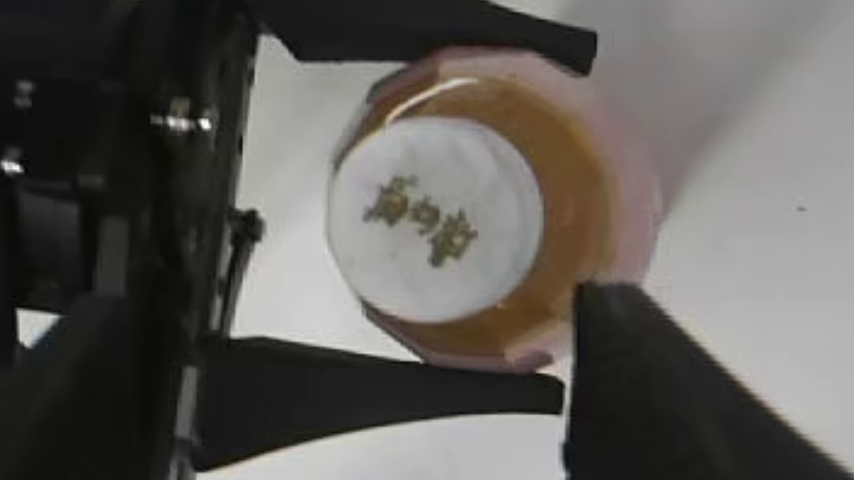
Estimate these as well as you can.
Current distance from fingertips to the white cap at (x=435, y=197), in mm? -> Roughly 51 mm.
